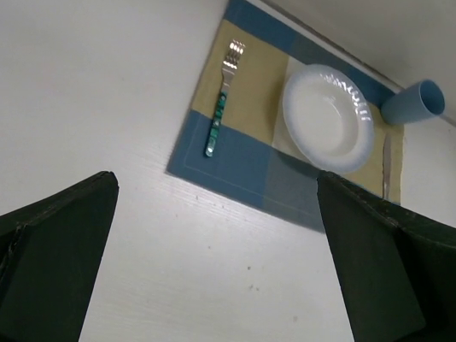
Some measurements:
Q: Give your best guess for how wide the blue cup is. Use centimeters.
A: 6.8 centimeters
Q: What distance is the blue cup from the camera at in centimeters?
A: 64.0 centimeters
